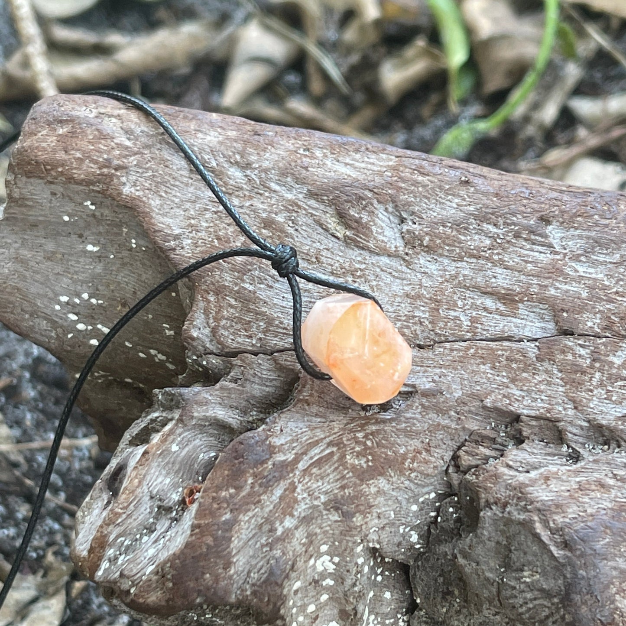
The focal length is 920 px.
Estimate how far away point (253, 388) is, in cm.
15.0
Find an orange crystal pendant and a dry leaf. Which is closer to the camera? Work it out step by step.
Orange crystal pendant: at (357, 347), depth ≈ 14.2 cm
Dry leaf: at (255, 61), depth ≈ 25.6 cm
Compare the depths: 14.2 < 25.6
Closer to the camera: orange crystal pendant
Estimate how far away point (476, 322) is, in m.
0.154
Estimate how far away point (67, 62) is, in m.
0.251
